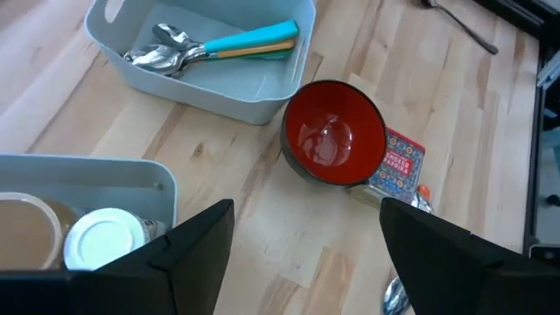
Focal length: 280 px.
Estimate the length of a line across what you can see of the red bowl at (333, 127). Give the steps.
Real span: about 11.2 cm
Opposite edges: (293, 96), (376, 167)
Span in pixels = sqrt((376 - 293)^2 + (167 - 96)^2) = 109 px
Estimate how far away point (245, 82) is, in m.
0.35
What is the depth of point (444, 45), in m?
0.46
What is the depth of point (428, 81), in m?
0.43
